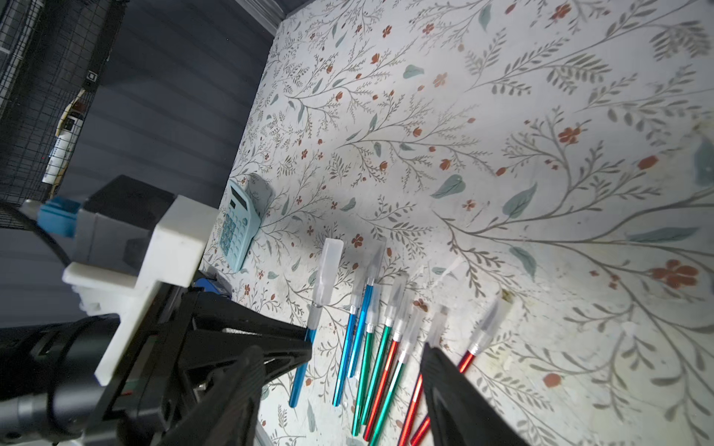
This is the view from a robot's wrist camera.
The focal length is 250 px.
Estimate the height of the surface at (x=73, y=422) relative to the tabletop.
Relative to the tabletop, the height of the surface at (x=73, y=422) is 21.5 cm.

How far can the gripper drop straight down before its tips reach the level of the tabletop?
The fingertips are 16.1 cm off the tabletop.

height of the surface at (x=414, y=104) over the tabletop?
Relative to the tabletop, the height of the surface at (x=414, y=104) is 0.0 cm.

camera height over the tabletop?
The camera is 24.2 cm above the tabletop.

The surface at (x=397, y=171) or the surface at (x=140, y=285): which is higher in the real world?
The one that's higher is the surface at (x=140, y=285).

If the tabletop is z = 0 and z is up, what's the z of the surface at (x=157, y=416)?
Measured up from the tabletop, the surface at (x=157, y=416) is at 19.4 cm.

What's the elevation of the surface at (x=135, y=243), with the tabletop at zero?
Relative to the tabletop, the height of the surface at (x=135, y=243) is 22.1 cm.

